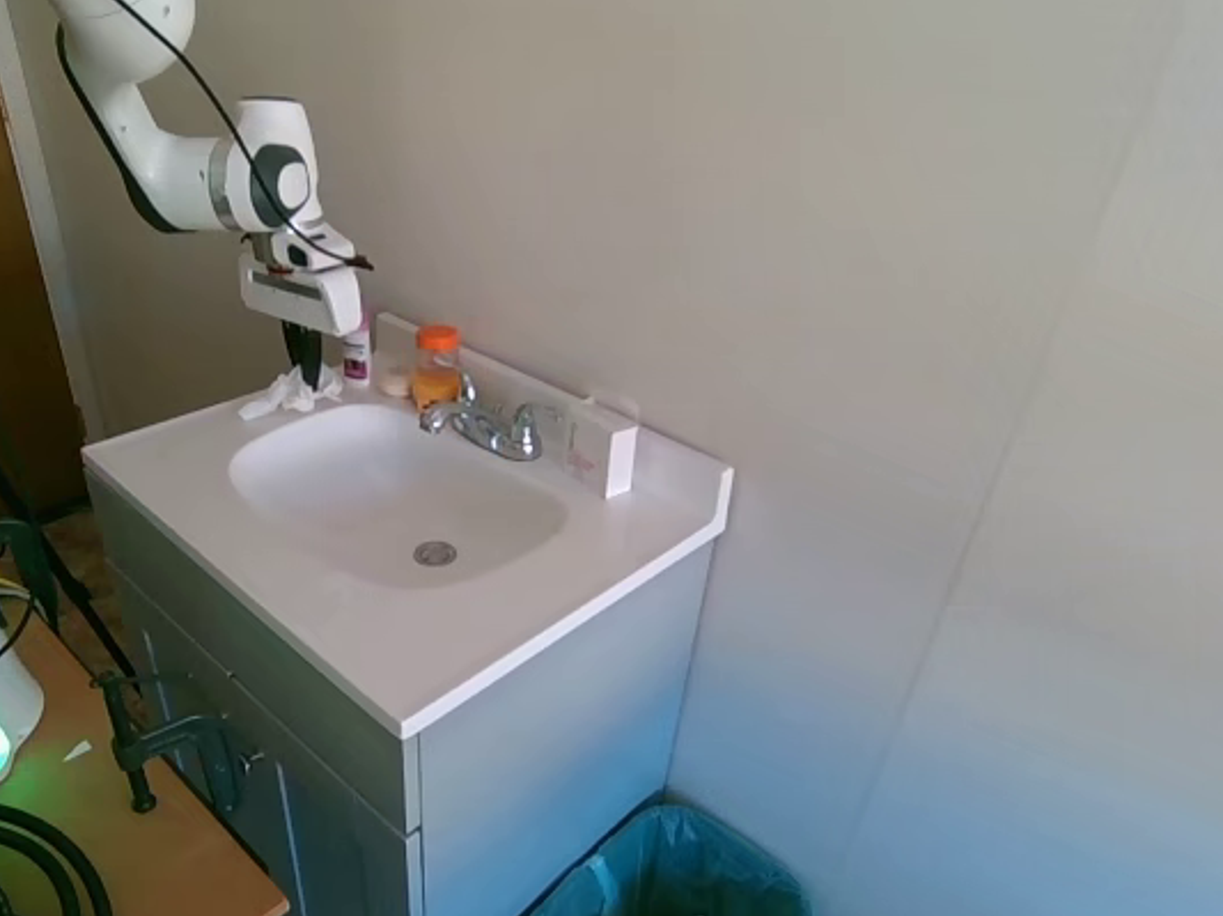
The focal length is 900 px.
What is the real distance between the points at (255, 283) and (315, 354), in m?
0.115
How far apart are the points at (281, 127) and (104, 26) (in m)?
0.267
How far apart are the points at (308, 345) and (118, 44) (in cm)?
43.2
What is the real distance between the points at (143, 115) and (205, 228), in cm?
12.0
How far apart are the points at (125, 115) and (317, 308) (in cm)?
28.3
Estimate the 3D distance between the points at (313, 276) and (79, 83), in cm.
29.7
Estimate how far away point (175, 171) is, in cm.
93.2
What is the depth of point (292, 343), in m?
1.149
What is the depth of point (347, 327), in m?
1.066
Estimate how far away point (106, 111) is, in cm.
84.4
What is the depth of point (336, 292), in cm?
104.2
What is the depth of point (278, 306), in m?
1.123
